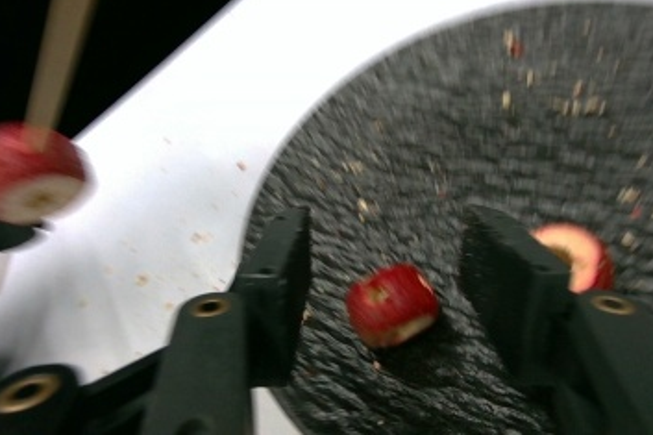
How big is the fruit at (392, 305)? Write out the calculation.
Physical span ≈ 3.0 cm
Opposite edges: (352, 327), (430, 285)
Span in pixels = √((430 − 352)² + (327 − 285)²) = 89 px
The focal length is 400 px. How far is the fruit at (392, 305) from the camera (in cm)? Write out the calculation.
Distance from the camera = focal length × physical span / span in pixels = 400 × 3.0 / 89 = 13.5 cm
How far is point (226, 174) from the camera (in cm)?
26.7
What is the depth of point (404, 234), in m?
0.164
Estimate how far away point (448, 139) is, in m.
0.181
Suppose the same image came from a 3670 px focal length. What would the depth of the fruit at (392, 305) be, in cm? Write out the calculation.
Distance from the camera = focal length × physical span / span in pixels = 3670 × 3.0 / 89 = 123.7 cm
